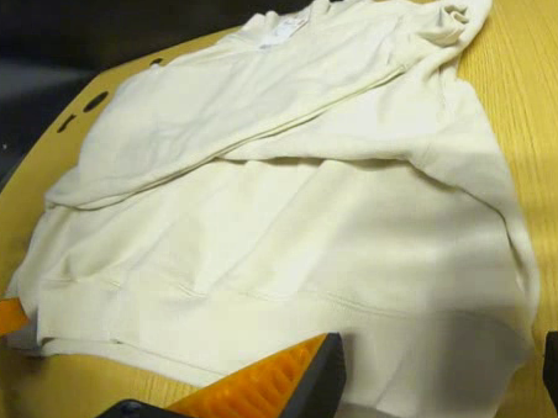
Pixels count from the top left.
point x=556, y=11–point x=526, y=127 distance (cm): 22.1
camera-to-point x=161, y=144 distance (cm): 35.9
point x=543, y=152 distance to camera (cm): 19.5
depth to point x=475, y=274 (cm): 16.0
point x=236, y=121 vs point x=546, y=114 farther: point x=236, y=121
